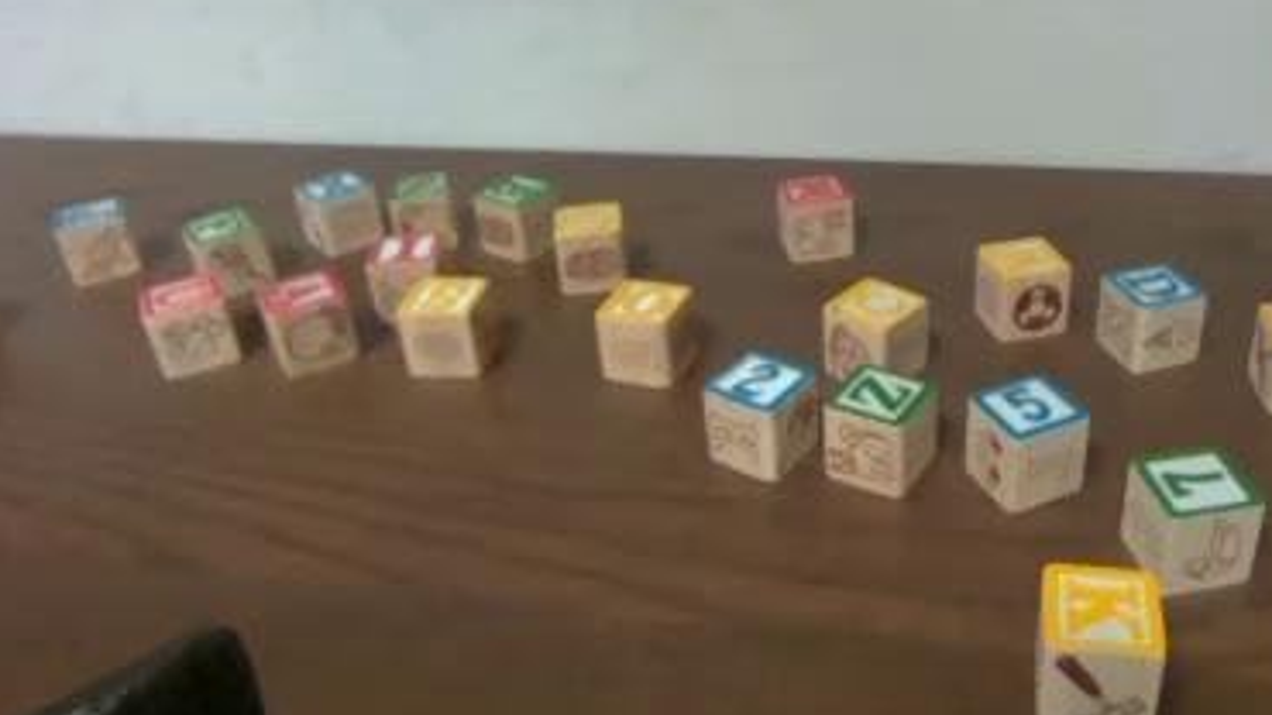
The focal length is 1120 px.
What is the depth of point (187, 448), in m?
0.417
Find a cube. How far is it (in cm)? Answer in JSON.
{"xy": [1194, 510], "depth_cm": 32.4}
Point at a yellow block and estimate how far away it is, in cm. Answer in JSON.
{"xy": [1101, 613], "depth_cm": 29.1}
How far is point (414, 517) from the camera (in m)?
0.380
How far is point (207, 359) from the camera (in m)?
0.462
